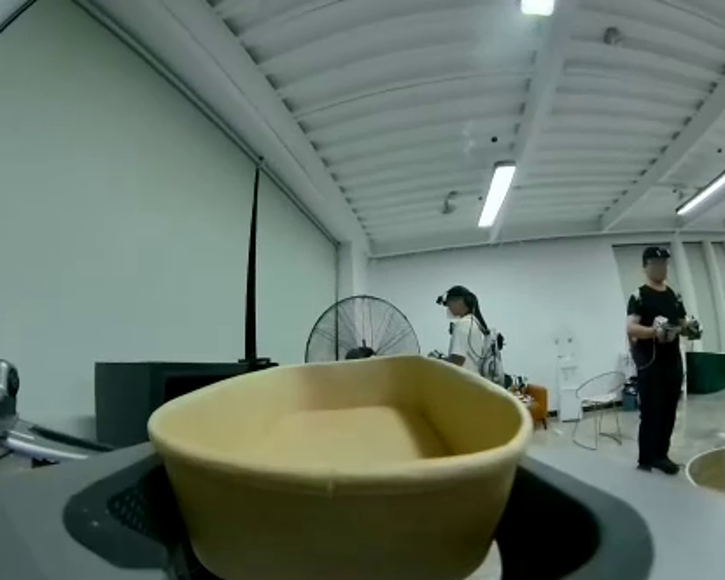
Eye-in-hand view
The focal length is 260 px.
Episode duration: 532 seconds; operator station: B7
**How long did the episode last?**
532 seconds

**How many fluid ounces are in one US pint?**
16 fluid ounces

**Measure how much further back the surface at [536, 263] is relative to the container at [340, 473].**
3.68 metres behind.

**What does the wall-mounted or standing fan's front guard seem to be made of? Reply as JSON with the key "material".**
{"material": "metal wire"}

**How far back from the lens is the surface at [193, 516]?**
Depth: 0.05 metres.

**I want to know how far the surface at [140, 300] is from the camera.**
About 0.90 metres.

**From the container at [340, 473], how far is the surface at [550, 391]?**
About 4.33 metres, straight-line.

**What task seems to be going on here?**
A gripper seems to be handling an empty bowl while people wearing gear work in the background.

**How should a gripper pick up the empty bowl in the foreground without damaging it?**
Grip it gently by the rim or sides so the thin wall doesn't get crushed.

